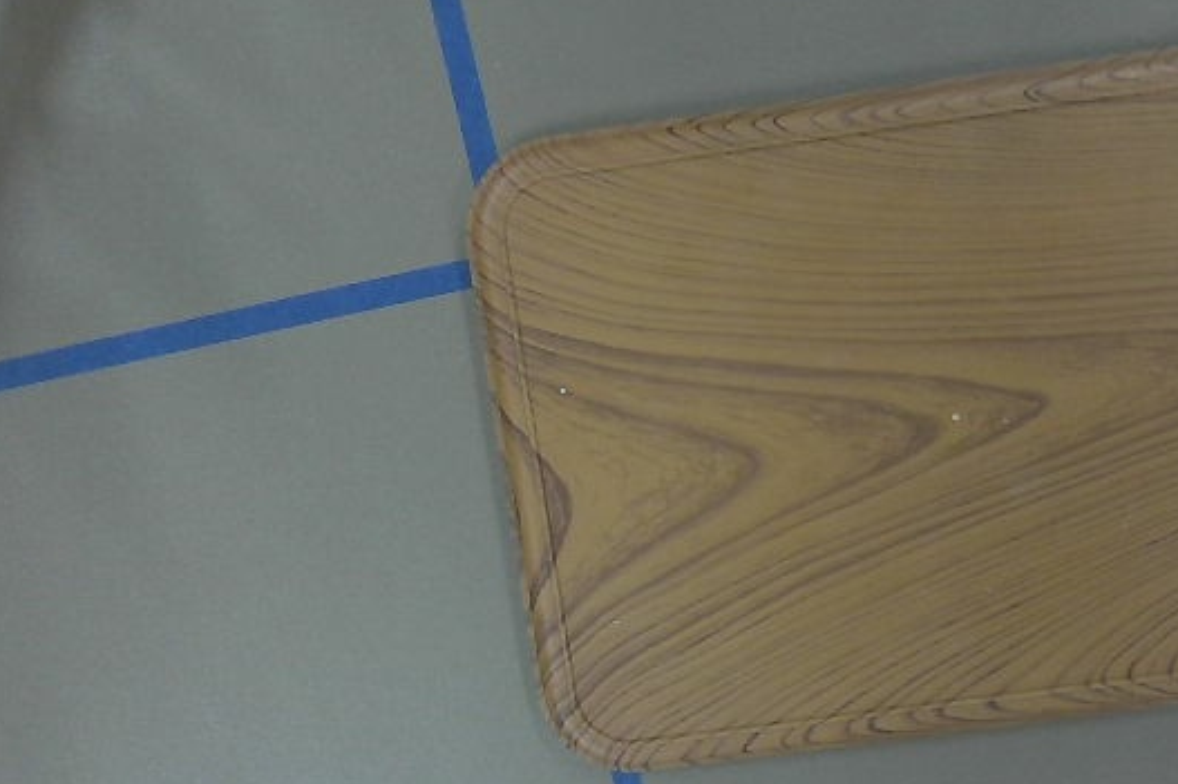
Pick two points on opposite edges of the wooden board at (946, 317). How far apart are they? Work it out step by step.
Actual size ≈ 21.6 cm
Opposite edges: (914, 91), (1006, 723)
Size in the image = √((1006 − 914)² + (723 − 91)²) = 639 px
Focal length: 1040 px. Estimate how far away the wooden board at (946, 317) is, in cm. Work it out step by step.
Distance from the camera = focal length × actual size ÷ size in the image = 1040 × 21.6 ÷ 639 = 35.2 cm
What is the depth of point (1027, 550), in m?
0.35
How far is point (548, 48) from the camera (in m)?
0.35
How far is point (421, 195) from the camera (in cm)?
35.4
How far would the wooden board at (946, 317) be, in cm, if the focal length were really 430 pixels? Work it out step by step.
Distance from the camera = focal length × actual size ÷ size in the image = 430 × 21.6 ÷ 639 = 14.5 cm
